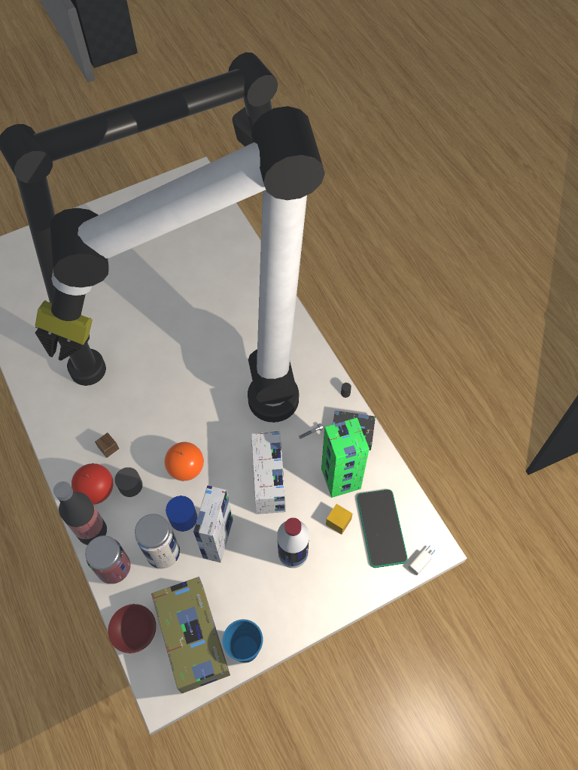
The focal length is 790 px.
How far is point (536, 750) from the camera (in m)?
1.933
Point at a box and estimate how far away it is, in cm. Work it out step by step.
Position in the image: (190, 635)
Edge pixels: (174, 585), (204, 684)
Span in pixels = √((204 − 174)² + (684 − 585)²) = 103 px
Real span ≈ 18.4 cm
Distance = focal length × real span / span in pixels = 790 × 18.4 / 103 = 141.1 cm
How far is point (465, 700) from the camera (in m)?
1.989
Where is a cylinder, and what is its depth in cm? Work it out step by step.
Position in the image: (129, 482)
Edge pixels: (122, 468), (135, 495)
Span in pixels = √((135 − 122)² + (495 − 468)²) = 30 px
Real span ≈ 5.9 cm
Distance = focal length × real span / span in pixels = 790 × 5.9 / 30 = 155.4 cm
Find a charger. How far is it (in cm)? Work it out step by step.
Position in the image: (420, 562)
Edge pixels: (411, 571), (428, 553)
Span in pixels = √((428 − 411)² + (571 − 553)²) = 25 px
Real span ≈ 4.9 cm
Distance = focal length × real span / span in pixels = 790 × 4.9 / 25 = 154.8 cm
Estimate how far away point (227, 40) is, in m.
3.176
